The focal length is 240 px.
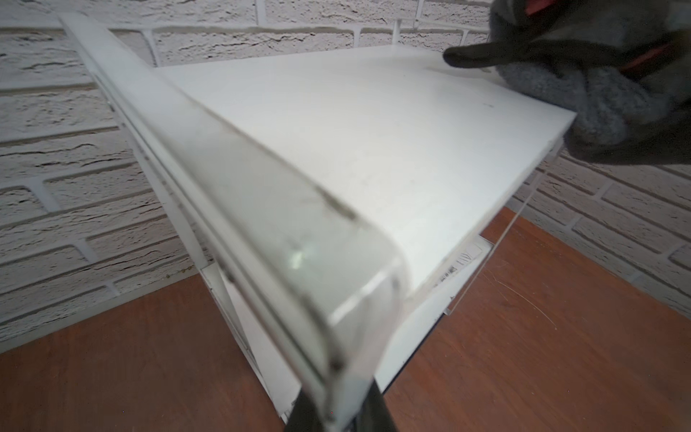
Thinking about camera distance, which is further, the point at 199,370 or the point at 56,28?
the point at 199,370

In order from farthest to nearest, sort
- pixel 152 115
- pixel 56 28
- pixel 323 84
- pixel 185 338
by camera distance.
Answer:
pixel 185 338 > pixel 56 28 > pixel 323 84 > pixel 152 115

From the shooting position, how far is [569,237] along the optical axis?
613mm

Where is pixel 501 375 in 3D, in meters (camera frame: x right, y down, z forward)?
(0.248, 0.220, 0.369)

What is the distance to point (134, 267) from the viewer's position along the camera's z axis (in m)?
0.414

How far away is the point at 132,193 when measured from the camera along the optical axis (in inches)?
13.97

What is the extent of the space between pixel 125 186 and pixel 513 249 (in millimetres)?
748

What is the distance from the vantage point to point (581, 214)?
0.588m

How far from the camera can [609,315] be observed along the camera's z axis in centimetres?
46.2

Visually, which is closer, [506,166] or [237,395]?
[506,166]

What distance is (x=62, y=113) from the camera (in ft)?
0.892

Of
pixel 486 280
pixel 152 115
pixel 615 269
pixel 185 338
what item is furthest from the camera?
pixel 615 269

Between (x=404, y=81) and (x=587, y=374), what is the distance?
0.520 meters

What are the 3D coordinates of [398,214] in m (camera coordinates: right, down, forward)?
(0.015, -0.002, 0.061)

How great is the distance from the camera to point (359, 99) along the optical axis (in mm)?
121

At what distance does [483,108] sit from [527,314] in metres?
0.468

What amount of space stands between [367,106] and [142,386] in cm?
43.5

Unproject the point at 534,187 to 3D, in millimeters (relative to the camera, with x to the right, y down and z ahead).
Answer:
(520, -87, 647)

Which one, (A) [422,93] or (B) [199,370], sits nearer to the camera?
(A) [422,93]

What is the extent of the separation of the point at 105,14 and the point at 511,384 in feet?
2.220

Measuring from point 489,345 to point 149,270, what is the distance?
59.9 centimetres

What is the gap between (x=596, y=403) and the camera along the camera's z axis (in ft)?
1.163

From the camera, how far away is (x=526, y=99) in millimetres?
175
